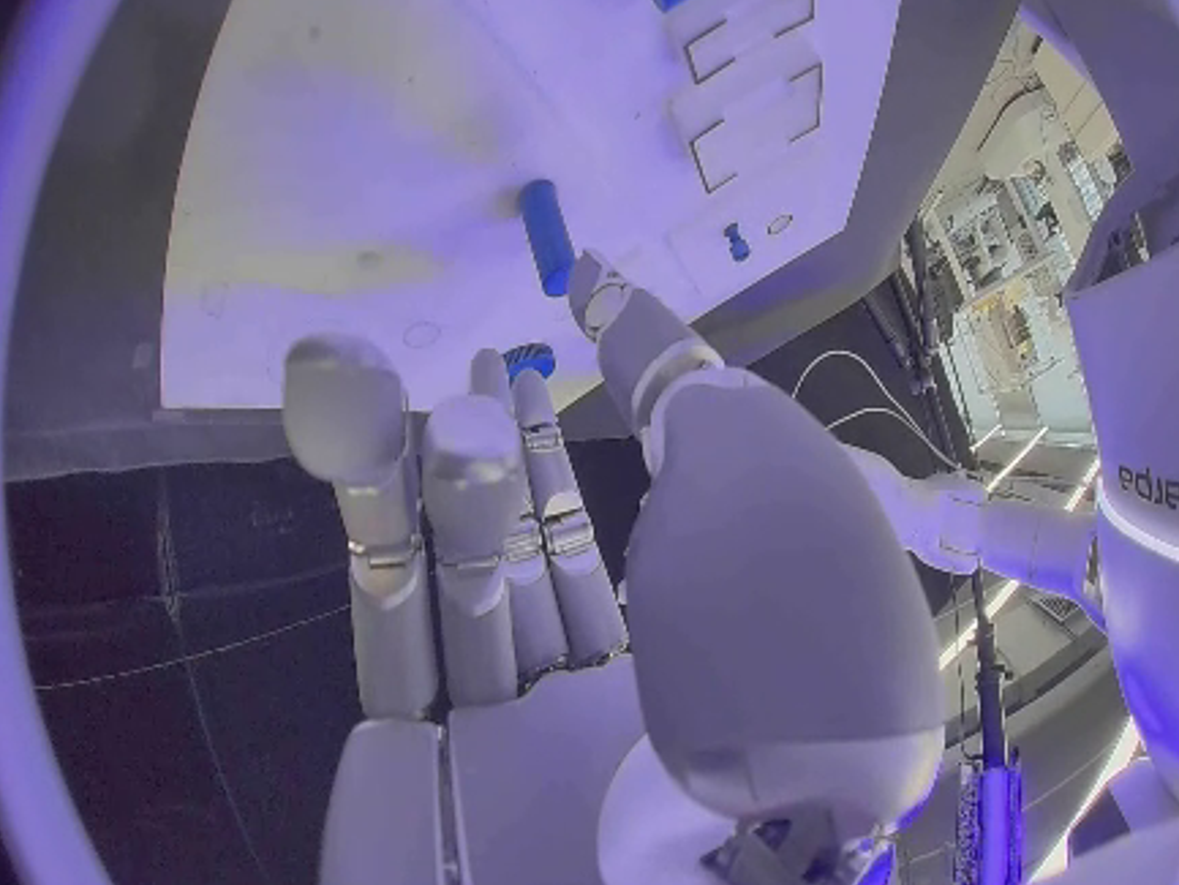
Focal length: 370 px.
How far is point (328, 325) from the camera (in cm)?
13.5
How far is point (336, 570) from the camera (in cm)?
55.3
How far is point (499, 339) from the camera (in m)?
0.24
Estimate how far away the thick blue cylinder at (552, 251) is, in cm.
14.3
